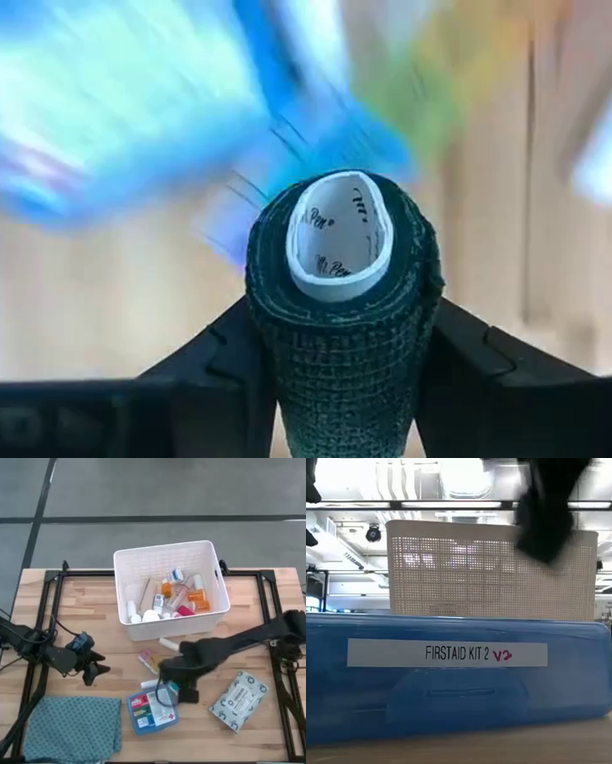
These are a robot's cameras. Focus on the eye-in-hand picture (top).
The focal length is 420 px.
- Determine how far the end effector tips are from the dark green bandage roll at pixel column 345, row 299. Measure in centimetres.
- I'd put it at 4.3 centimetres.
